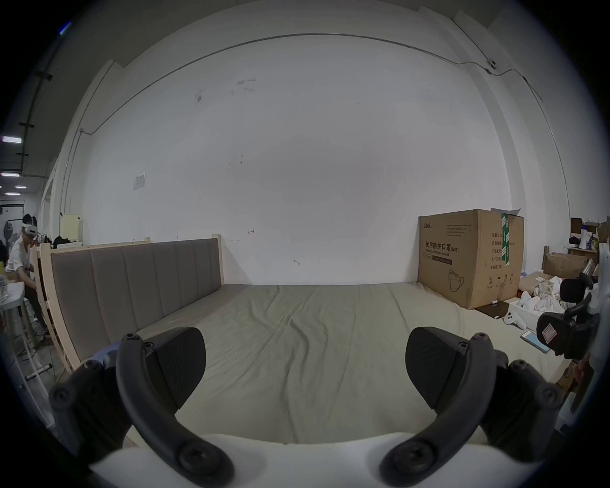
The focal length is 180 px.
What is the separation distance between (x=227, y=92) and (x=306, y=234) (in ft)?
5.129

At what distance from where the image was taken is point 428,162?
1.140m

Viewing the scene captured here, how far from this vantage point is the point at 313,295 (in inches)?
40.70

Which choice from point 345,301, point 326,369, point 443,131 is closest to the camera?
point 326,369

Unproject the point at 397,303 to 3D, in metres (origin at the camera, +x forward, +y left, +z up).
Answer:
(0.841, -0.484, -0.307)

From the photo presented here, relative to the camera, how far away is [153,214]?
4.378ft

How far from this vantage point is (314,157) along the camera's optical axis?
1.224 metres

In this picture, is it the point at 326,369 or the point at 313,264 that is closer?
the point at 326,369

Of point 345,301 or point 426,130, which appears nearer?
point 345,301

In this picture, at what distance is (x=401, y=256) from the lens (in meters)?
1.229

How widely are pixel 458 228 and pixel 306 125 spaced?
1.260 m

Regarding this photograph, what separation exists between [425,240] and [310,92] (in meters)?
1.510

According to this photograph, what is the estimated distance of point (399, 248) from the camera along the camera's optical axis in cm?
122.7

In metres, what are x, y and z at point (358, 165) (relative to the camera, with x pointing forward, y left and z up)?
(1.202, -0.389, 0.579)

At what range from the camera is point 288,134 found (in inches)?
48.16

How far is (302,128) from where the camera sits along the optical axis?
121.1 centimetres

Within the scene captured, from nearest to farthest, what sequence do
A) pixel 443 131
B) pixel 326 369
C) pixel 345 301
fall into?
pixel 326 369, pixel 345 301, pixel 443 131

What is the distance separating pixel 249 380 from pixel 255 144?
145.6 centimetres

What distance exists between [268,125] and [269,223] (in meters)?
0.805

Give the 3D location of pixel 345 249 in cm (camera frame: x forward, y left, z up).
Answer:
(125.7, -28.5, -3.1)

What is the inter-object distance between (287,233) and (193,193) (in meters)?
0.886

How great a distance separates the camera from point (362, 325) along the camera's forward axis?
658mm

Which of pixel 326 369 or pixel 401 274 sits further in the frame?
pixel 401 274
